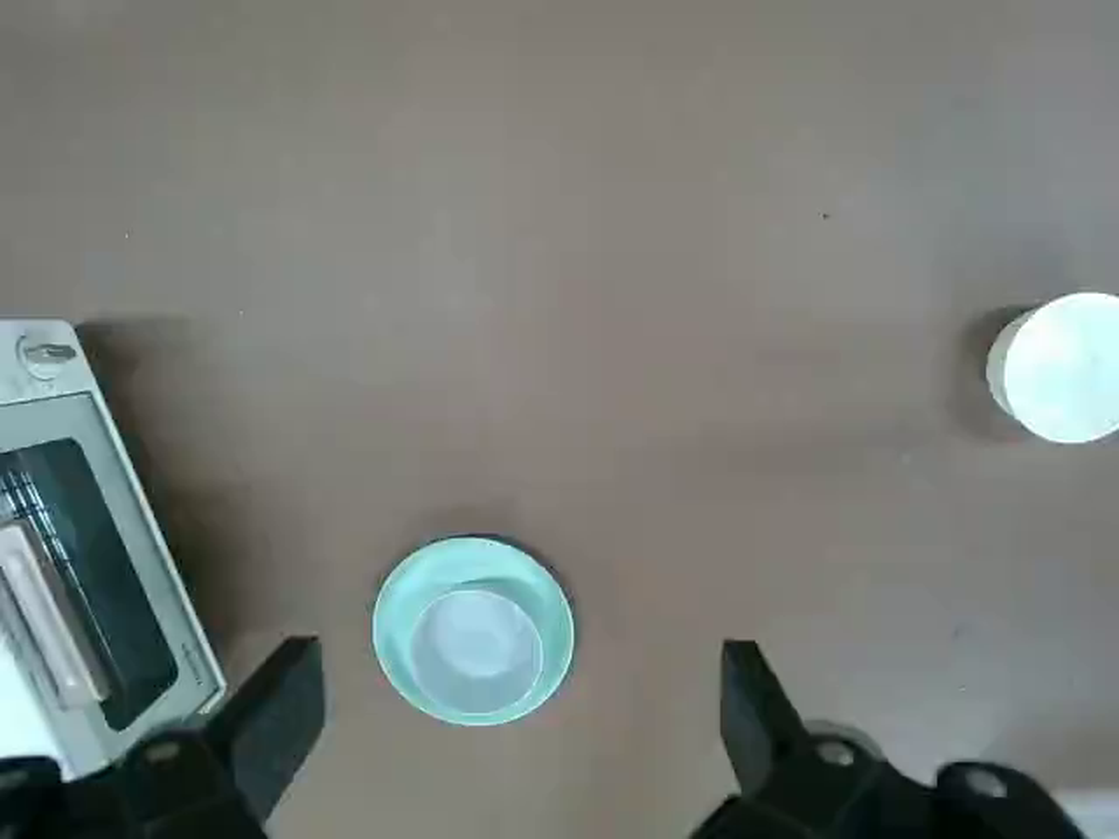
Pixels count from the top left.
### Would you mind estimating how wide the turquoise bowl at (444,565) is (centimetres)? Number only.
18.8

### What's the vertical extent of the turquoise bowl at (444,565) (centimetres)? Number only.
1.6

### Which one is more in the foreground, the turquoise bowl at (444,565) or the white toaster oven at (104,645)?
white toaster oven

